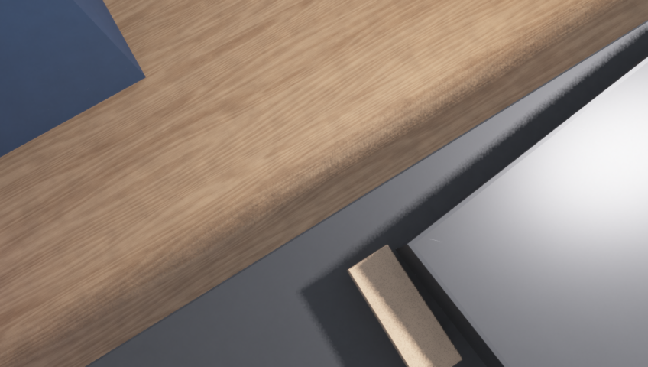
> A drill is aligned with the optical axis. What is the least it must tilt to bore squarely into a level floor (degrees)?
13
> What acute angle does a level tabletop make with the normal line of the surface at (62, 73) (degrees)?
0
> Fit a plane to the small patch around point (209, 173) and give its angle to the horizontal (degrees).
0
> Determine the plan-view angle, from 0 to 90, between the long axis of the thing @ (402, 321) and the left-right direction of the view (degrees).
58
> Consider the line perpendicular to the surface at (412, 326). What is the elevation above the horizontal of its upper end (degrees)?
90
